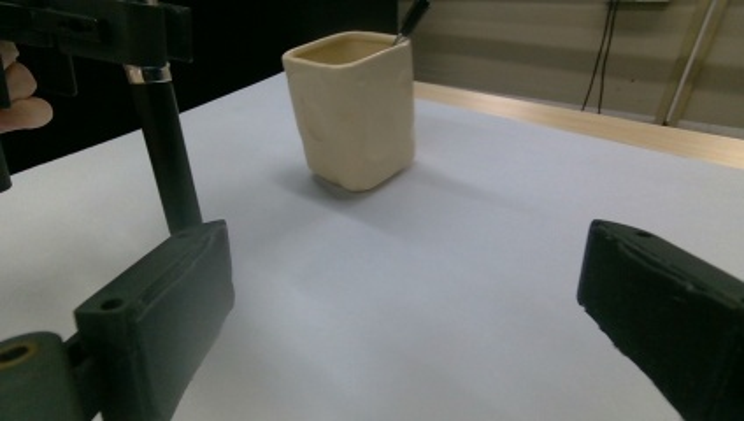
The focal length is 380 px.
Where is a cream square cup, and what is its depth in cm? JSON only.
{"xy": [350, 72], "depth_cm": 25.7}
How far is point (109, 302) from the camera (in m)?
0.057
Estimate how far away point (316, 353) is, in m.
0.207
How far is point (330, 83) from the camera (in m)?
0.261
